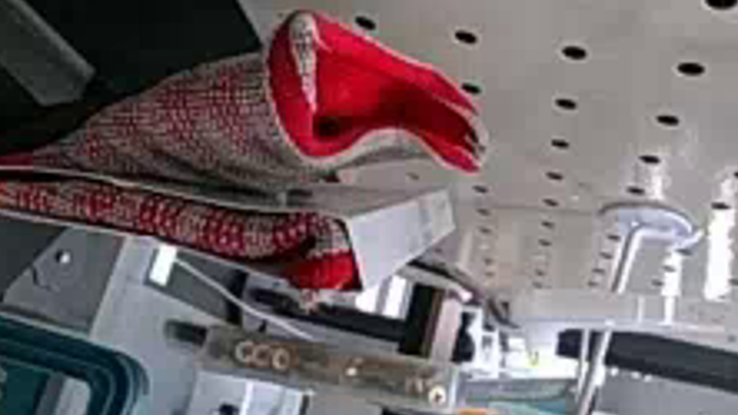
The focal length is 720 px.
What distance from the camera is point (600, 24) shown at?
17.4 cm

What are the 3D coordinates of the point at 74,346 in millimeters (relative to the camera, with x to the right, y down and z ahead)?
(-86, 41, 211)

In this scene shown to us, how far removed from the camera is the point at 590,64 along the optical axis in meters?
0.192

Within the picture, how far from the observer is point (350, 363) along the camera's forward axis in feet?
0.870

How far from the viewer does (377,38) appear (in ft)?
0.683

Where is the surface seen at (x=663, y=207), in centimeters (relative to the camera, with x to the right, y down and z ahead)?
(11.0, 0.0, 26.9)

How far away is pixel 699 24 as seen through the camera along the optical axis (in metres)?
0.164

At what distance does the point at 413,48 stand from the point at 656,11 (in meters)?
0.069

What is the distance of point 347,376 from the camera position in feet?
0.866

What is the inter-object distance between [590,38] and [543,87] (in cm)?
3.1

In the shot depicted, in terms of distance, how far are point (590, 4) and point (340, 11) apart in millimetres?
69

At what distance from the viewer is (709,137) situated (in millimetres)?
212

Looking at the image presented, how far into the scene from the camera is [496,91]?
219 mm

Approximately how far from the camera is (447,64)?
0.213m

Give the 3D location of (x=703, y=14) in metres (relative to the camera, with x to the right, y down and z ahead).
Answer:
(0.075, -0.044, 0.160)

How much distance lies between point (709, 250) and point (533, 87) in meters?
0.140
